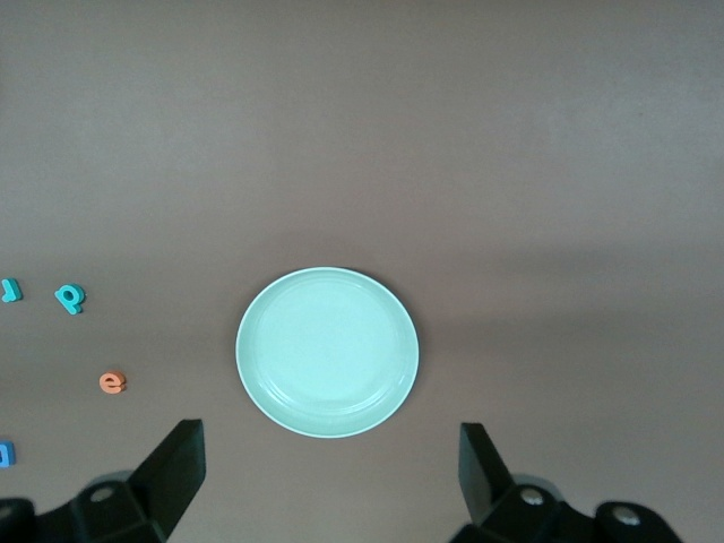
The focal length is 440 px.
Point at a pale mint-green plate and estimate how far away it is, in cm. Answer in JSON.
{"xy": [328, 339], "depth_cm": 49.1}
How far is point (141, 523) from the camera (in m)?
0.10
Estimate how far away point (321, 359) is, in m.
0.50
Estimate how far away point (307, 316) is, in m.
0.48
